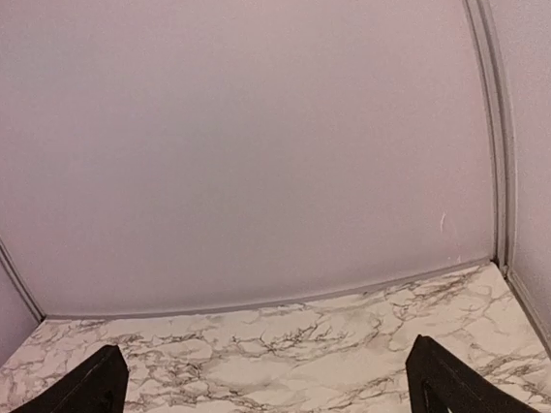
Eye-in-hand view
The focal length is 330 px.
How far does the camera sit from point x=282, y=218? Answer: 0.558 metres
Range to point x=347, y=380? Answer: 0.397 metres
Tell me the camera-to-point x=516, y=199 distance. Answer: 0.439 metres
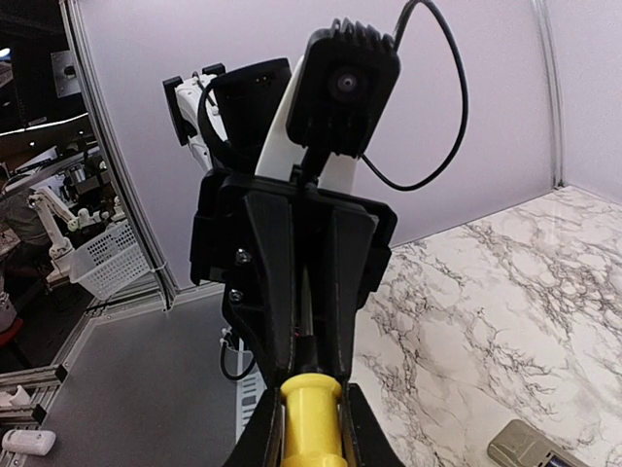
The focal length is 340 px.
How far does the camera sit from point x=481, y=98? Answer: 0.652 metres
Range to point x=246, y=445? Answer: 0.063 metres
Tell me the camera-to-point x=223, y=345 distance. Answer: 0.496 metres
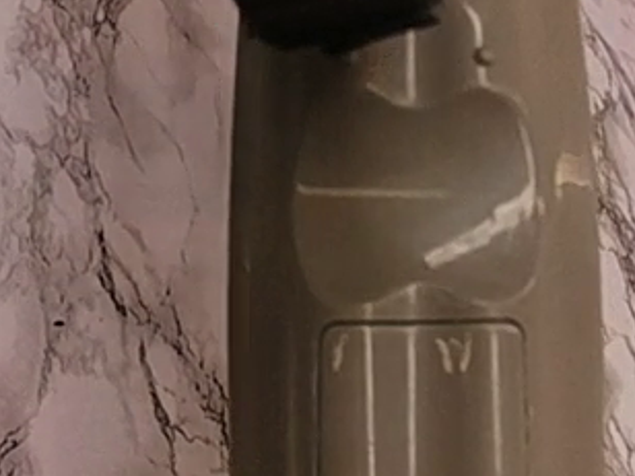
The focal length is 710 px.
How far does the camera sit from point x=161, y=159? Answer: 0.261 metres
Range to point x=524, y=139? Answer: 0.083 metres
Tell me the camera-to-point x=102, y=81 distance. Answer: 0.258 metres
